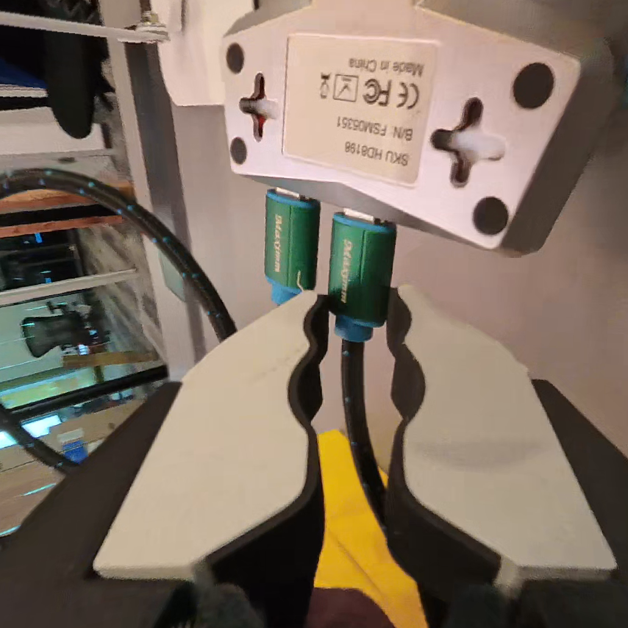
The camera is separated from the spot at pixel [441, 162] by 92 millimetres.
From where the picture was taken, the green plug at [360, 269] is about 125 millimetres away.
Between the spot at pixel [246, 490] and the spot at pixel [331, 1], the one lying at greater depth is the spot at pixel [331, 1].
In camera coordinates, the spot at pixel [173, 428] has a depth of 85 millimetres.
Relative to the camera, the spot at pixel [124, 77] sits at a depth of 524 millimetres.
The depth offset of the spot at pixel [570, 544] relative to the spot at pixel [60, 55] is -1591 millimetres.
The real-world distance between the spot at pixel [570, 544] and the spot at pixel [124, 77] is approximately 577 millimetres.
